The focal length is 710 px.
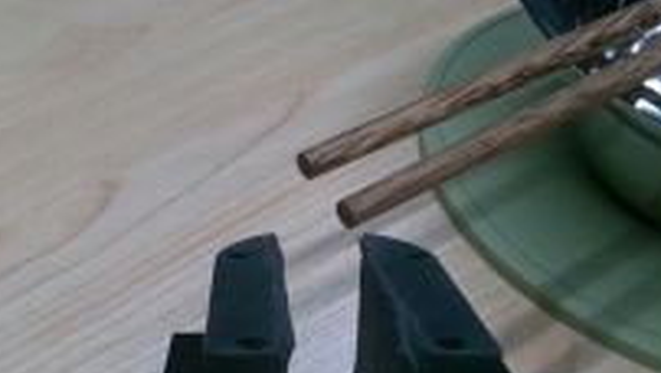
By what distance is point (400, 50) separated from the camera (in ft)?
0.799

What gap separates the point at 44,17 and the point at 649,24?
19.4cm

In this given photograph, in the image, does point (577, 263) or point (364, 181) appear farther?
point (364, 181)

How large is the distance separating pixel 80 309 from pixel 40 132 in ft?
0.225

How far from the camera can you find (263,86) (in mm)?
225

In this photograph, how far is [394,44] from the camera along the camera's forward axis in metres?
0.246

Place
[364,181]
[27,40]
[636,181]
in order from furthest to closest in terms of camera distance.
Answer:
1. [27,40]
2. [364,181]
3. [636,181]

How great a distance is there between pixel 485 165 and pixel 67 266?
0.112m

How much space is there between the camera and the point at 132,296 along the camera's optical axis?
6.41 inches

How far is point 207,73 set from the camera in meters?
0.229

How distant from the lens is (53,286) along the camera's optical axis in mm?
163

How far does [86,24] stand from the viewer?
0.246 m

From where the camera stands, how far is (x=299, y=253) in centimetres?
17.6

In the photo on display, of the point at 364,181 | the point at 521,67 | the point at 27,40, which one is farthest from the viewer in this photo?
the point at 27,40

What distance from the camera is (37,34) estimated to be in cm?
24.0

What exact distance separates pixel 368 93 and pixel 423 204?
1.96 inches

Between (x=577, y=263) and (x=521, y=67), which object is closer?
(x=521, y=67)

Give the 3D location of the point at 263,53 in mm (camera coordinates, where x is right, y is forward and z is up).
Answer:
(-23, 238, 43)

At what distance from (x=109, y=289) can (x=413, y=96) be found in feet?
0.368

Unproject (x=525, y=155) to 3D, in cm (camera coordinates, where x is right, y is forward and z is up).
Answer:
(5.2, 20.1, 0.8)

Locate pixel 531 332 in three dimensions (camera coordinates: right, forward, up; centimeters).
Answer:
(4.5, 16.4, -3.3)

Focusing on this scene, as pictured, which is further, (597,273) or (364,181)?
(364,181)

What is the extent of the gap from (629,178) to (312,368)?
0.087 meters
